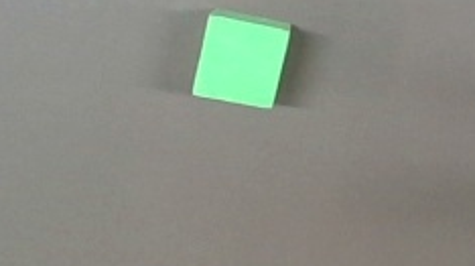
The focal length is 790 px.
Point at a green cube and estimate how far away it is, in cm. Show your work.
Location: (240, 59)
Endpoints: (233, 103), (250, 17)
Size in the image = sqrt((250 - 233)^2 + (103 - 17)^2) = 88 px
True size ≈ 6.4 cm
Distance from the camera = focal length * true size / size in the image = 790 * 6.4 / 88 = 57.5 cm
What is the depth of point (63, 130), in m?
0.637
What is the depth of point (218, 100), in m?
0.634
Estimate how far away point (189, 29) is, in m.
0.624
